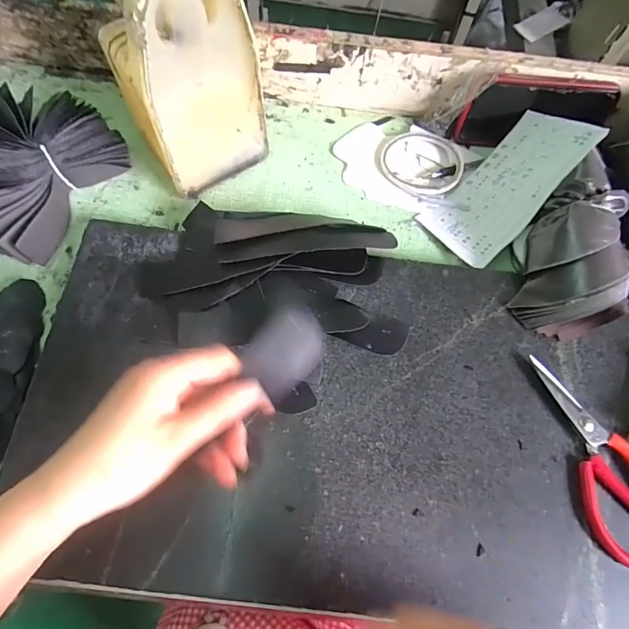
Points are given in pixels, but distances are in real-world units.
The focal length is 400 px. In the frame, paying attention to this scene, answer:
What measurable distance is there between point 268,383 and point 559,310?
27.9cm

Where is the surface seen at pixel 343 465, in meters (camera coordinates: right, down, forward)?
(0.024, 0.124, 0.329)

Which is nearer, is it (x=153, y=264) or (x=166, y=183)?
(x=153, y=264)

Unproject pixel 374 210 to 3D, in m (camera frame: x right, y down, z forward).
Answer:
(0.067, -0.116, 0.447)

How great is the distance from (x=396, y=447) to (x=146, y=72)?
35.6cm

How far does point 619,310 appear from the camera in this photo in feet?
1.184

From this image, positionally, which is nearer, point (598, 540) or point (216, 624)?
point (598, 540)

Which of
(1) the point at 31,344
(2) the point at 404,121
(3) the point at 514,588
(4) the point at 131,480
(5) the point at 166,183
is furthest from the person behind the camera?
(2) the point at 404,121

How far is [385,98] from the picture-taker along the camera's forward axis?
47.7cm

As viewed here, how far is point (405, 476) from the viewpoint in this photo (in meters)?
0.330

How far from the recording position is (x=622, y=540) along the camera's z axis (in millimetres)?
328

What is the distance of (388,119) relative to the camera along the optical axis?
19.51 inches

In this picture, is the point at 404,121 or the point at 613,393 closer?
the point at 613,393

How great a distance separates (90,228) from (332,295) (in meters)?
0.244

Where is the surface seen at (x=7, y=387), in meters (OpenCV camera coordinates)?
(-0.266, 0.063, 0.345)

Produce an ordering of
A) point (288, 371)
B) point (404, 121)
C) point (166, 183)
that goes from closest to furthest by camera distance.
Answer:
point (288, 371)
point (166, 183)
point (404, 121)

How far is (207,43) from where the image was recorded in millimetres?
321

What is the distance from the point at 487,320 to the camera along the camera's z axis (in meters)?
0.380

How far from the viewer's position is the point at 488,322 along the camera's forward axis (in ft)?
1.245

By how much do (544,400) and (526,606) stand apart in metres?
0.160

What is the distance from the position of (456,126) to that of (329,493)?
42.2 cm

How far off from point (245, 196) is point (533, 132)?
0.319 m

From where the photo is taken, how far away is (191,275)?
0.368m
